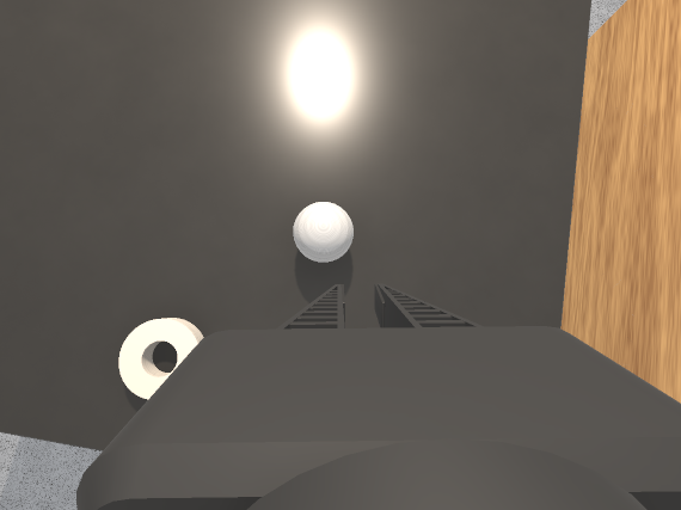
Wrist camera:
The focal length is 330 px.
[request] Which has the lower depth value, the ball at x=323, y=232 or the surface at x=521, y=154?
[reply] the ball at x=323, y=232
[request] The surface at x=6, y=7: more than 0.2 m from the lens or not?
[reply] yes
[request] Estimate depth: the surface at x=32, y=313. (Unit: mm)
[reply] 312 mm
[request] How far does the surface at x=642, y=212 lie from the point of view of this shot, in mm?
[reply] 559 mm
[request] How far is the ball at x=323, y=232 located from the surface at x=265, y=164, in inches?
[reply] 4.7 in
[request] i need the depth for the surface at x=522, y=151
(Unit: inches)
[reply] 14.3 in
